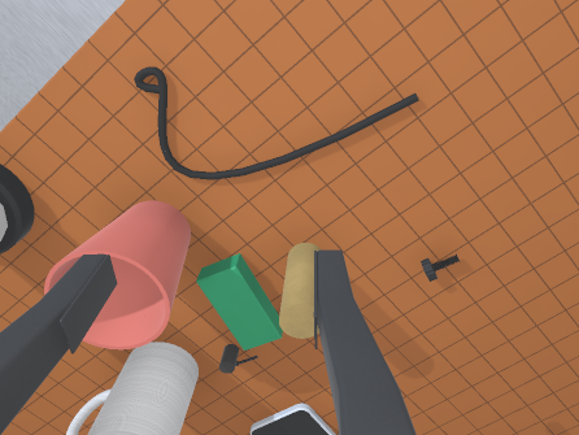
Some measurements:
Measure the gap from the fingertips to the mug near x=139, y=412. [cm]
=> about 30.4 centimetres
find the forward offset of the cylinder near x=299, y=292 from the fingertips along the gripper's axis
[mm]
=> about 136 millimetres
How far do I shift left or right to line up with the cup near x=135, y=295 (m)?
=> left 0.114 metres
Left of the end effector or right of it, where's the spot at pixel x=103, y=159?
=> left
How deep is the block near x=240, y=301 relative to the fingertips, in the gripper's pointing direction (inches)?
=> about 7.1 inches
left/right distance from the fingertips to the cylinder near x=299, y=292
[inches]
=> right 0.8 inches
